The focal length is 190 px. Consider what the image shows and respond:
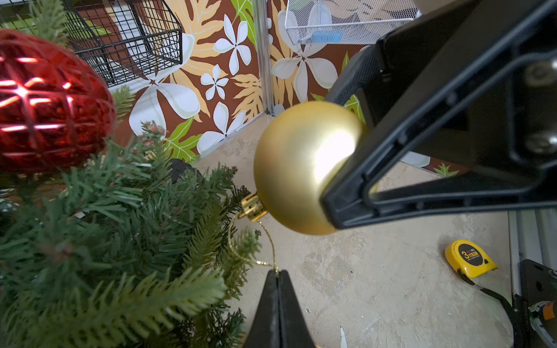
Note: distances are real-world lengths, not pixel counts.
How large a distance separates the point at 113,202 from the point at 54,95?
0.171 ft

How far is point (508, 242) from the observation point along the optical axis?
367 millimetres

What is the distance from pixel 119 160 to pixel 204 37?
1.781 feet

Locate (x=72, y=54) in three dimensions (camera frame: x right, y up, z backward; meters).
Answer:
(-0.091, 0.049, -0.086)

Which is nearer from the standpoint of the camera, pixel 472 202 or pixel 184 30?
pixel 472 202

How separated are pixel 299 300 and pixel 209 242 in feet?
0.82

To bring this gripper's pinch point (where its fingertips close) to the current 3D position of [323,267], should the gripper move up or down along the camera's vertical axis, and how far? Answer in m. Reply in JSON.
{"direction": "down", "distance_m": 0.113}

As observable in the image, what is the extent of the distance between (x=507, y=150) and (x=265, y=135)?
0.275ft

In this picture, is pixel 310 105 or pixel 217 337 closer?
pixel 310 105

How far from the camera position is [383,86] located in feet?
0.39

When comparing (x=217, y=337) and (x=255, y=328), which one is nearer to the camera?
(x=255, y=328)

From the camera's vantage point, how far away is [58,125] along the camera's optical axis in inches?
3.02

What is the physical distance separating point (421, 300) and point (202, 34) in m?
0.71

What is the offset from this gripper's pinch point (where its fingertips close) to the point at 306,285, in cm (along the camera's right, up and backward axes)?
(5.0, -13.4, -24.2)

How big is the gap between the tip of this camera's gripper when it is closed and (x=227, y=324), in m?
0.06

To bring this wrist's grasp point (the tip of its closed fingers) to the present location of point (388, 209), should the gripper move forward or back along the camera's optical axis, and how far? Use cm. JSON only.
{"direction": "back", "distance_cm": 2.5}

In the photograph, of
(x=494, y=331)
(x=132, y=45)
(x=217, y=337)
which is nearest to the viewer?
(x=217, y=337)

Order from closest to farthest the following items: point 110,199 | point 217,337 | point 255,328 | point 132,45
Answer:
point 255,328 → point 110,199 → point 217,337 → point 132,45

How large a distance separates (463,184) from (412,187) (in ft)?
0.06

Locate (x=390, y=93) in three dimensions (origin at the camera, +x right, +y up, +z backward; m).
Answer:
(0.070, 0.045, -0.120)

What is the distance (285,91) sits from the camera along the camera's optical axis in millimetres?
733

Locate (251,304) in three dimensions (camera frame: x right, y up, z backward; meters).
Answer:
(-0.043, -0.206, -0.325)

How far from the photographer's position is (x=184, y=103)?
537 millimetres

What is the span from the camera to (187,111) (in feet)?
1.82

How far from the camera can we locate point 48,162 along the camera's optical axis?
3.18 inches

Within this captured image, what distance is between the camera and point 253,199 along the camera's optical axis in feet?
0.30

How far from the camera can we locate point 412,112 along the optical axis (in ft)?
0.18
